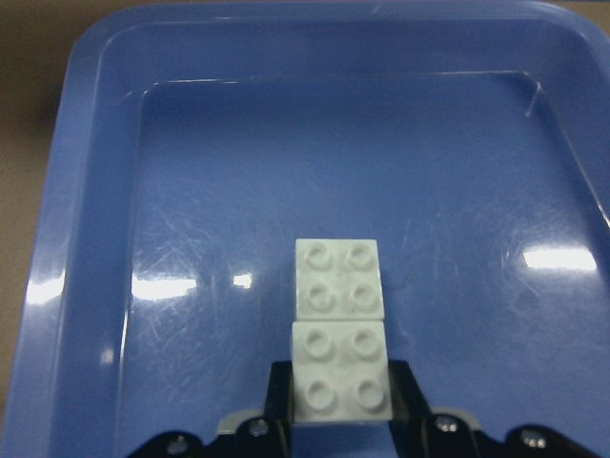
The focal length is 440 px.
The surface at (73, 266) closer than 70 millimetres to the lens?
no

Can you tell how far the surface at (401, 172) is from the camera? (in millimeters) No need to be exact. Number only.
216

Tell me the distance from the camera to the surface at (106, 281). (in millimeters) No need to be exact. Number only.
172

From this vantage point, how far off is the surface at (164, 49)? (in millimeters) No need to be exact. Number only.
221

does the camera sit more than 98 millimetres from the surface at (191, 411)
yes

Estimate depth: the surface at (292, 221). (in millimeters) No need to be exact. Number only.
199

